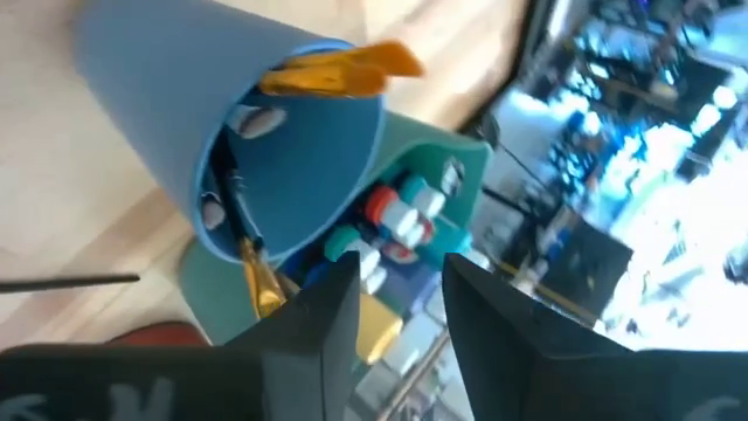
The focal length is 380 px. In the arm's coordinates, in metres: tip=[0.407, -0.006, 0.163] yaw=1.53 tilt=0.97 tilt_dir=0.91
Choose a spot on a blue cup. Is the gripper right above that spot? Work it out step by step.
Blue cup: at (178, 56)
Spot straight below the gripper: (118, 72)
Offset right in the image ≈ -0.004 m
Offset up in the image ≈ 0.038 m
Image right, in the arm's axes = (cos(yaw), sin(yaw)) = (cos(1.53), sin(1.53)) = (0.041, 0.999)
Image up, in the arm's axes = (-sin(yaw), cos(yaw)) = (-0.999, 0.041)
Move = offset right · image right + offset up · image up = -0.004 · (0.041, 0.999) + 0.038 · (-0.999, 0.041) = (-0.038, -0.002) m
New position = tip + move = (0.407, -0.006) + (-0.038, -0.002) = (0.369, -0.008) m
Distance to move = √((-0.038)² + (-0.002)²) = 0.038 m
Lined up (within 0.02 m)? 0.038 ≥ 0.02, so no
